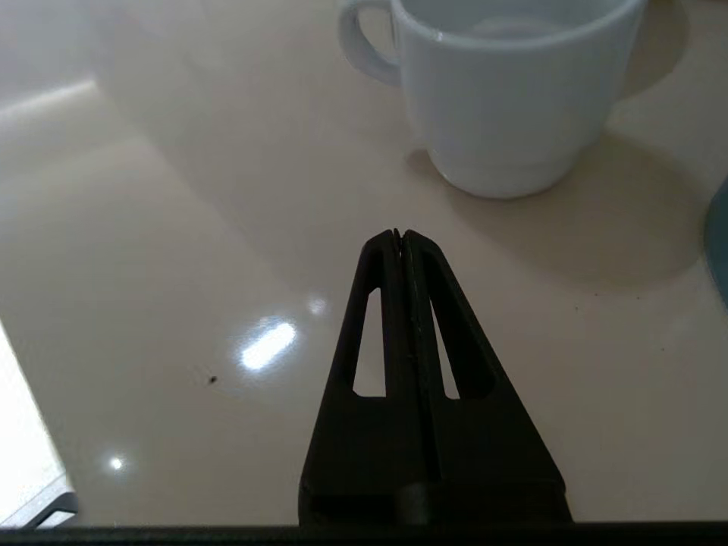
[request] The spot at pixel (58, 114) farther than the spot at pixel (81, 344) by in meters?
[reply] About 0.106 m.
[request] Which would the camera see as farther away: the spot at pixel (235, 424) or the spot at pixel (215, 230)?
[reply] The spot at pixel (215, 230).
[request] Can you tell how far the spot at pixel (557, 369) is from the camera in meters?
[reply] About 0.165 m.
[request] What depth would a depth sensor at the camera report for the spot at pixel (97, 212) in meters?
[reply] About 0.254 m.
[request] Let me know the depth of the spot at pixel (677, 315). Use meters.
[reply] About 0.167 m.
